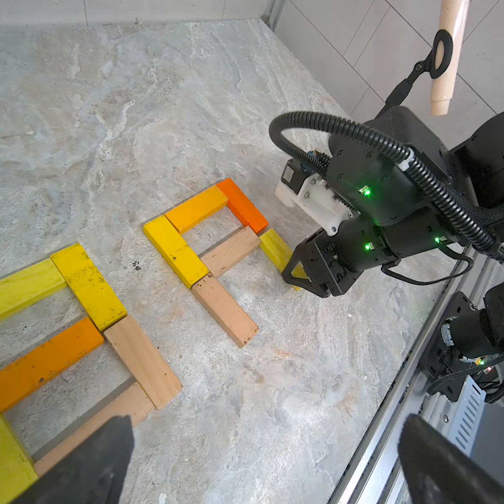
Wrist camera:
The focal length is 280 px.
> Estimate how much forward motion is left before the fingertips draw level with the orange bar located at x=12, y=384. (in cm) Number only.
10.3
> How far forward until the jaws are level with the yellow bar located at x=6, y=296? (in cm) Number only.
15.3
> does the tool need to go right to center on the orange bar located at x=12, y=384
no
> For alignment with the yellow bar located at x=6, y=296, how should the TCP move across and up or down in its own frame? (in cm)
left 23.4 / down 5.1
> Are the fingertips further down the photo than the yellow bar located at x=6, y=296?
yes
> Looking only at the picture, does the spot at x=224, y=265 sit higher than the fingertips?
yes
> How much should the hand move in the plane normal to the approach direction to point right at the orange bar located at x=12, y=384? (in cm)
left 20.7 / down 9.8
